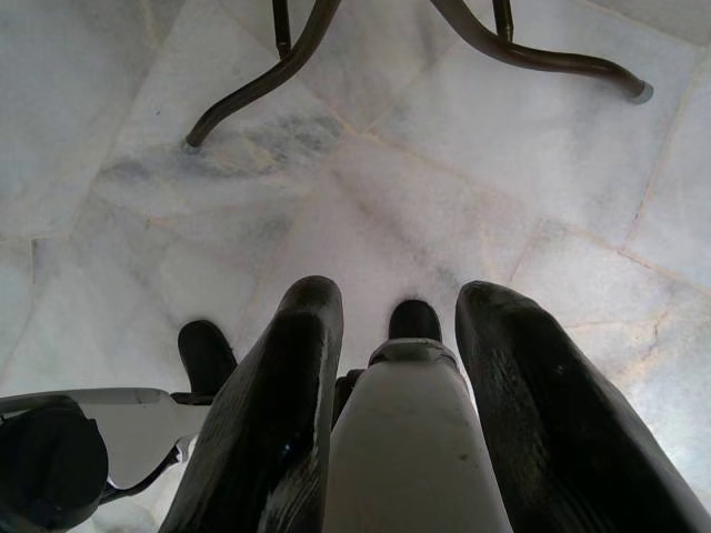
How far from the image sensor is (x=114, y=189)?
70.7cm

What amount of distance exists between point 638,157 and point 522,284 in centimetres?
23.1

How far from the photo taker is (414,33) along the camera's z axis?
65.2cm

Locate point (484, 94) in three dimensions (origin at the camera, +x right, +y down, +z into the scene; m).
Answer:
(0.181, -0.234, 0.634)

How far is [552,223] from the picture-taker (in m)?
0.611

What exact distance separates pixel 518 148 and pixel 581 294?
0.218 metres

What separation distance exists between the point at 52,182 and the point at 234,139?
0.317m

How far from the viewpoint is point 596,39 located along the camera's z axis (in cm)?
62.0

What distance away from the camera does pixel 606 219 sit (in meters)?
0.603

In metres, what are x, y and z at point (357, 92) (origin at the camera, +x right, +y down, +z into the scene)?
(0.000, -0.247, 0.658)

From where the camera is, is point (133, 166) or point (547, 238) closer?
point (547, 238)

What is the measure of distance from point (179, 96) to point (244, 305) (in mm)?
347

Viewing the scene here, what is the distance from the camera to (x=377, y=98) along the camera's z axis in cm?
65.4

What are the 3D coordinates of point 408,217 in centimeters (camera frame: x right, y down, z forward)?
(7.3, -6.2, 63.7)

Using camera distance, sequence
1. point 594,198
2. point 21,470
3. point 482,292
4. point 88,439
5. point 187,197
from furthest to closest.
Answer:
point 187,197 > point 594,198 > point 88,439 > point 21,470 > point 482,292

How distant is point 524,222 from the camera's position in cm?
61.6

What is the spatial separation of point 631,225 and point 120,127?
0.773 meters

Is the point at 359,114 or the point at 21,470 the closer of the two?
the point at 21,470

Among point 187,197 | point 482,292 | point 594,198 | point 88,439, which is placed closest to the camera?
point 482,292

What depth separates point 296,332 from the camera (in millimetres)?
69

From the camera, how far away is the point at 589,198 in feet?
1.993

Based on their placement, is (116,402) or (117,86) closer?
(116,402)

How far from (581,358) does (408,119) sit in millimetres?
620
